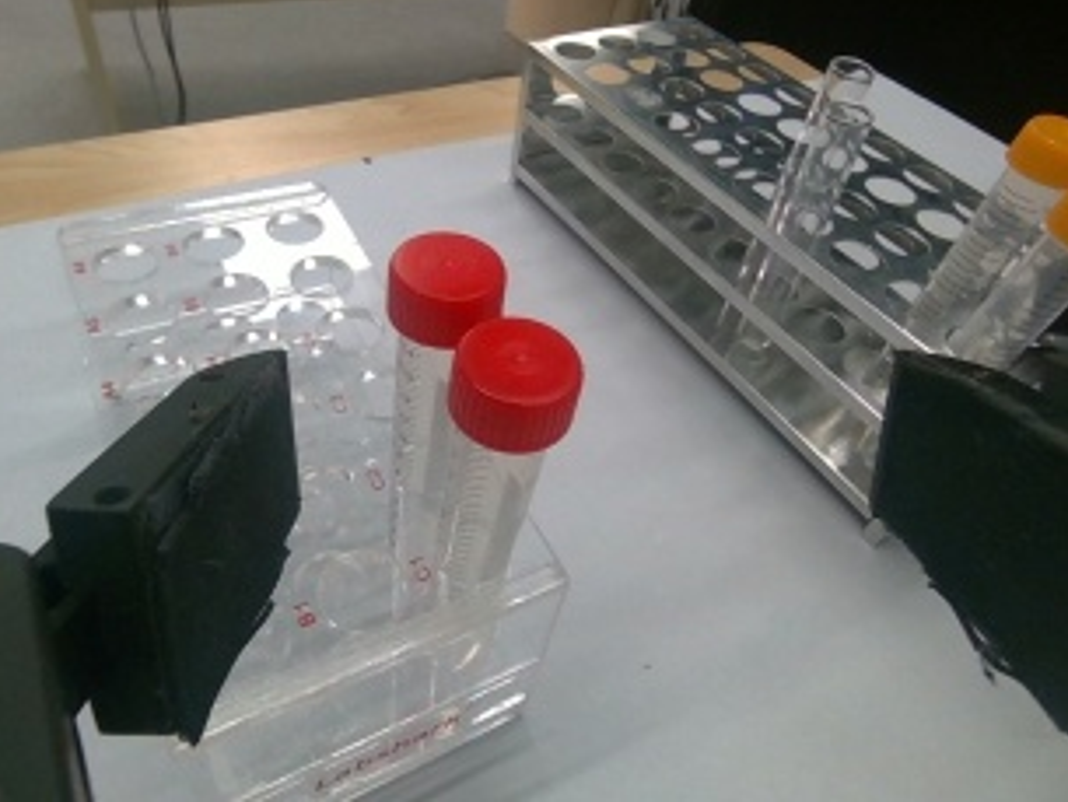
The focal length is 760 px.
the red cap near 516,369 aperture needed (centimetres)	2
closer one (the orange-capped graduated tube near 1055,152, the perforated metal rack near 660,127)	orange-capped graduated tube
